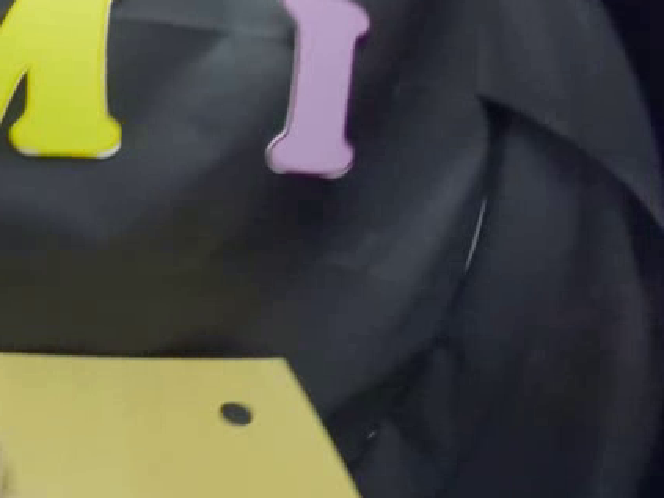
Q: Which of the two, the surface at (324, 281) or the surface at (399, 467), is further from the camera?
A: surface at (399, 467)
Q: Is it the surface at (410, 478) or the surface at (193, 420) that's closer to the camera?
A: surface at (193, 420)
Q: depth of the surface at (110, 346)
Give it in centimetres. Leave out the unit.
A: 75.5
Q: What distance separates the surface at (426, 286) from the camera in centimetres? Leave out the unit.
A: 95.9
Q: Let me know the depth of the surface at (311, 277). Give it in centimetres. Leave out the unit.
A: 84.4
